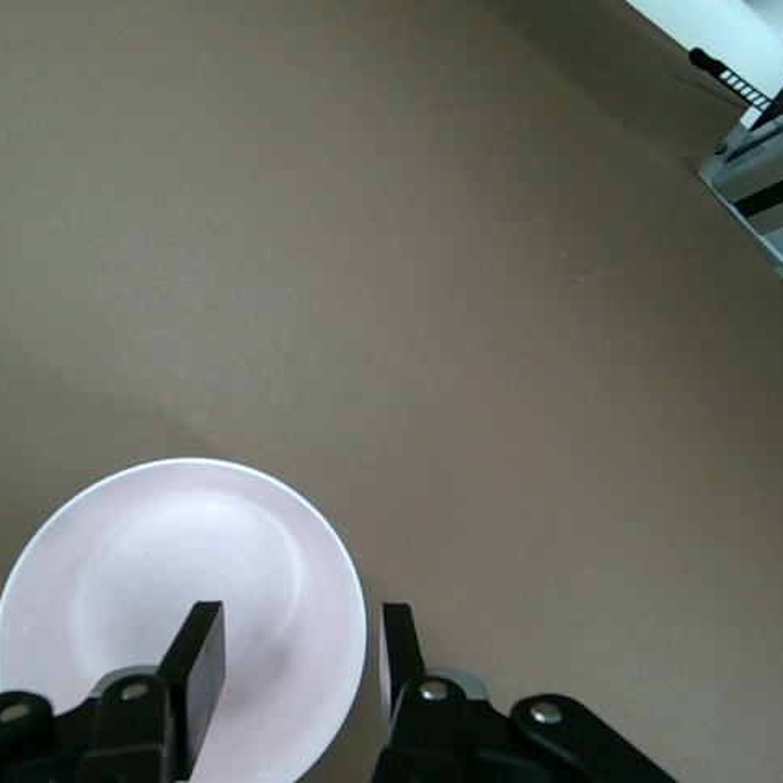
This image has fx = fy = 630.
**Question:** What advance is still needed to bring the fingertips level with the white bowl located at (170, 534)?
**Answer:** Close to 0.079 metres.

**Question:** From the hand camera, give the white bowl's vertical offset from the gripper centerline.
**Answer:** Just 0.003 metres up.

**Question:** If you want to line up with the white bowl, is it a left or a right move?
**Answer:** Left.

